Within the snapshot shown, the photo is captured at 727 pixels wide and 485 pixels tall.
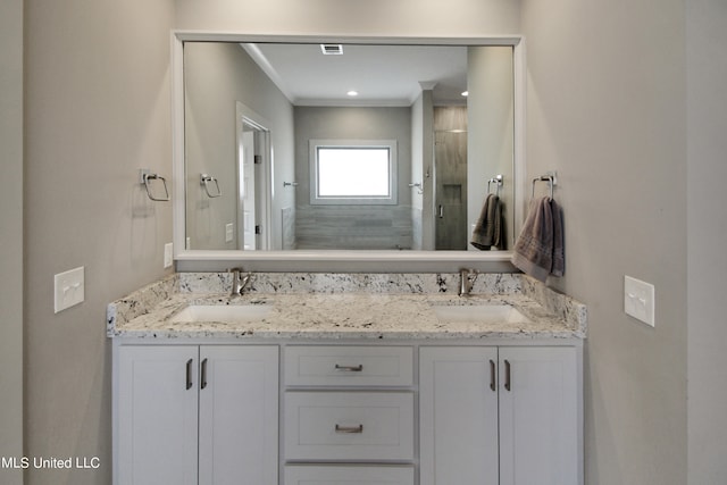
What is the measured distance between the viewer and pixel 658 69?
3.61 ft

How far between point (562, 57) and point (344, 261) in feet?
4.26

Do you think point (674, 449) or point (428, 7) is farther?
point (428, 7)

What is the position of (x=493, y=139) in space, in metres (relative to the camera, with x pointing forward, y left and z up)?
(2.13, -0.65, 0.52)

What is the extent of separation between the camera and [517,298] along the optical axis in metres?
2.03

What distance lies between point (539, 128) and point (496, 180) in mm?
312

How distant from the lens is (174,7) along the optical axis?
206 centimetres

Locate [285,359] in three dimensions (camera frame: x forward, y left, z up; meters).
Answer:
(1.59, 0.29, -0.43)

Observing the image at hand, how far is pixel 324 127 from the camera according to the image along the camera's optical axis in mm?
2160

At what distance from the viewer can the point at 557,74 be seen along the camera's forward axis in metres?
1.72

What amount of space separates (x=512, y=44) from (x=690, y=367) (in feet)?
5.47

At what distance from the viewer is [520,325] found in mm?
1642

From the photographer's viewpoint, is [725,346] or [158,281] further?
[158,281]

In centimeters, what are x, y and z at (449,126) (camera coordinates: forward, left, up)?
(212, -42, 57)

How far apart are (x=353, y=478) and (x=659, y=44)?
5.45 feet

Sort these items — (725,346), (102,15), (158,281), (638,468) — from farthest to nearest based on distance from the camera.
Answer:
(158,281) → (102,15) → (638,468) → (725,346)

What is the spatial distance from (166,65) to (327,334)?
1.50 m

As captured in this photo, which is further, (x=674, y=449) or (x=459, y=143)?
(x=459, y=143)

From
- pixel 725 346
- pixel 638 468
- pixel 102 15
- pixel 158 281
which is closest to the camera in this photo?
pixel 725 346

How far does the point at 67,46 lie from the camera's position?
134cm

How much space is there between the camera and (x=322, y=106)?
2.15 m

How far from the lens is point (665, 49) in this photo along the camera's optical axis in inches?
42.3

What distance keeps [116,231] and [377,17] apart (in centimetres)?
153
